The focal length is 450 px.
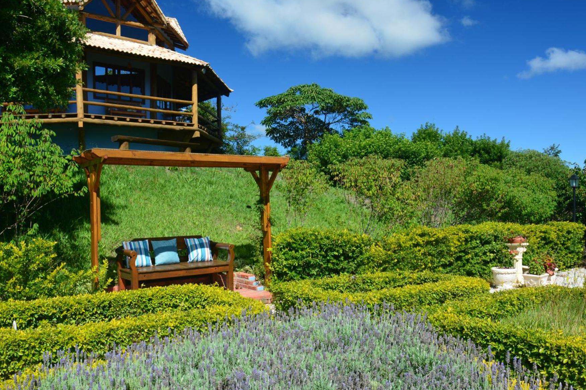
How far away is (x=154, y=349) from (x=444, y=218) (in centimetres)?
1136

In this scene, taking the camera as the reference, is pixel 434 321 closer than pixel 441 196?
Yes

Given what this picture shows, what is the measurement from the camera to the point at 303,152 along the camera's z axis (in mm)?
33567

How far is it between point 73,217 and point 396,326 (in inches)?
435

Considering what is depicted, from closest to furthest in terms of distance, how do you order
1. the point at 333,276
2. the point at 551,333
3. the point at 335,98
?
the point at 551,333, the point at 333,276, the point at 335,98

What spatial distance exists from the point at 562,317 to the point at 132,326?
518 cm

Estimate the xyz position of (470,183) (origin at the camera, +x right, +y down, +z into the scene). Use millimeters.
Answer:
(5338, -337, 13628)

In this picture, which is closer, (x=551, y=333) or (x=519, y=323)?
(x=551, y=333)

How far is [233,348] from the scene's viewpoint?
388cm

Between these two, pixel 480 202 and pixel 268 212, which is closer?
pixel 268 212

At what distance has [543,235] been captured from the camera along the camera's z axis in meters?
12.3

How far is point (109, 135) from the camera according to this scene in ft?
56.2

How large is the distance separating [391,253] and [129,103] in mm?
13682

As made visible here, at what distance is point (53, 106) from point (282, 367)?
30.9 feet

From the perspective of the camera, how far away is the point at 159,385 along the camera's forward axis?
333 centimetres

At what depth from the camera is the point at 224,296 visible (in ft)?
20.9

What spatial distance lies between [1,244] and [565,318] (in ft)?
25.2

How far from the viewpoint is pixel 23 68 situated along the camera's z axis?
8703mm

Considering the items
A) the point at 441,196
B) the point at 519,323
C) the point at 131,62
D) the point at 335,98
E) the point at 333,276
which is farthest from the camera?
the point at 335,98

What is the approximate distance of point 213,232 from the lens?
13710 millimetres

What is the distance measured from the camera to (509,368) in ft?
12.3

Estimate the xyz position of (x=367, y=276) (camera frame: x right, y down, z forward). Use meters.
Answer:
(1.28, 1.41, 7.75)

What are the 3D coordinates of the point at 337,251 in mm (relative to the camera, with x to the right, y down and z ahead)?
(876, 1112, 8896)
